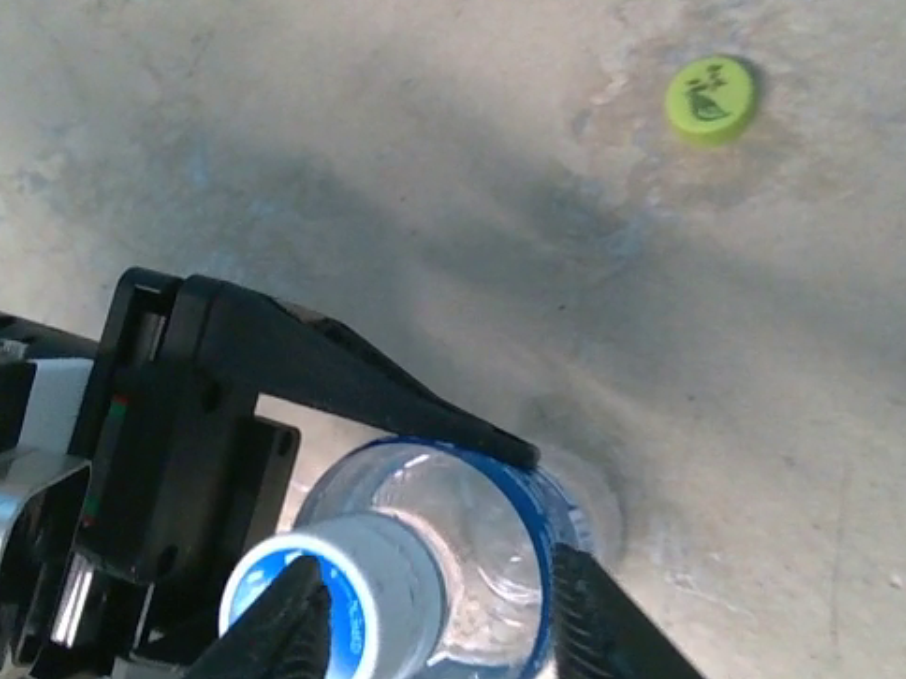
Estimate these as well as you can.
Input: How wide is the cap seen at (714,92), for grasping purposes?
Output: 1.2 in
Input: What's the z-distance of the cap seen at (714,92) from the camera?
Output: 10.1 in
